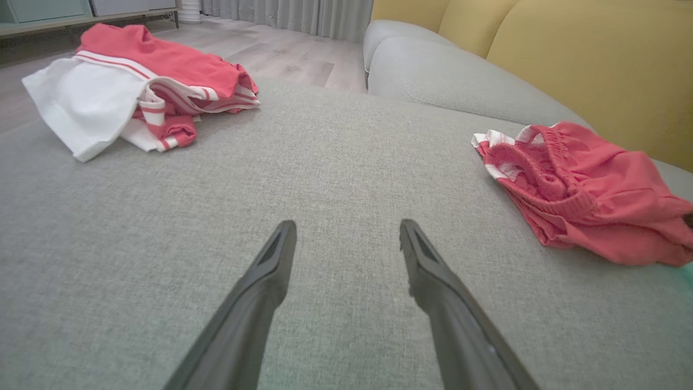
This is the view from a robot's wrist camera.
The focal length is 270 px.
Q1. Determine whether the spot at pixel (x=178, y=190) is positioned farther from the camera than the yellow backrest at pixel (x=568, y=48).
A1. No

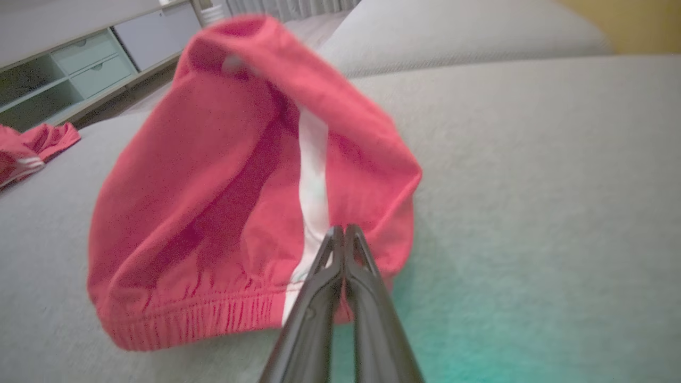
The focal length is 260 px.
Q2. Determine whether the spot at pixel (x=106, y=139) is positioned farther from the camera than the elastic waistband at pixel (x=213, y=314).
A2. Yes

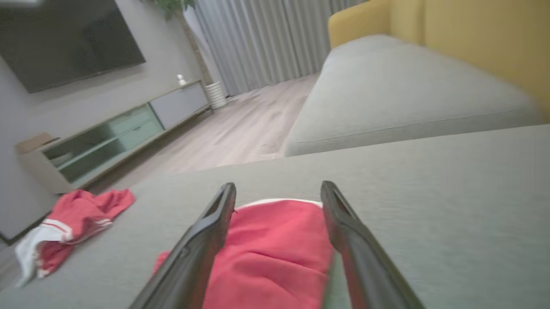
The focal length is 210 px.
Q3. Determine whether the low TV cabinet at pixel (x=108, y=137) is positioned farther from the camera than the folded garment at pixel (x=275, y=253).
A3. Yes

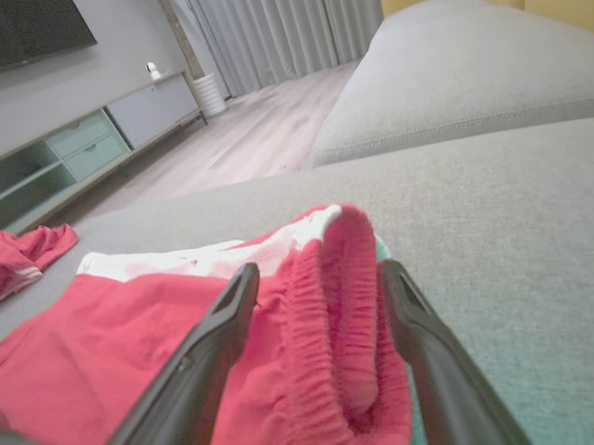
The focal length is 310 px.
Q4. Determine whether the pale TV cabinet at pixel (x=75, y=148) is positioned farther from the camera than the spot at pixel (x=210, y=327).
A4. Yes

